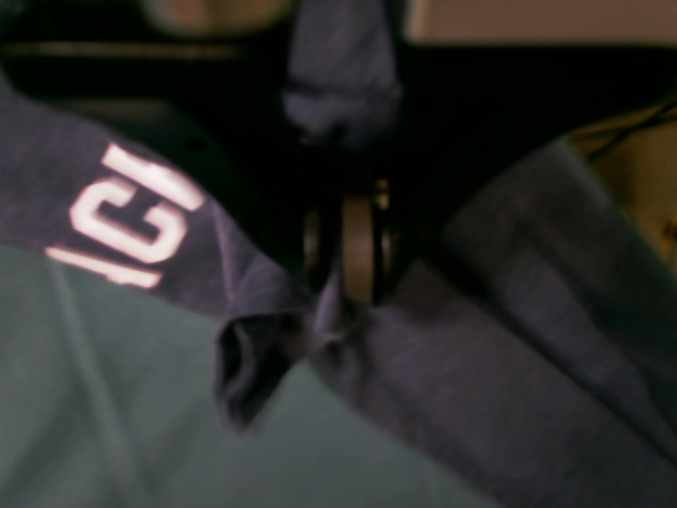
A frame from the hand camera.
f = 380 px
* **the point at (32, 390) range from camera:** 147 mm.
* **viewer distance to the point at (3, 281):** 140 mm.
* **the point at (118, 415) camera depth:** 157 mm.
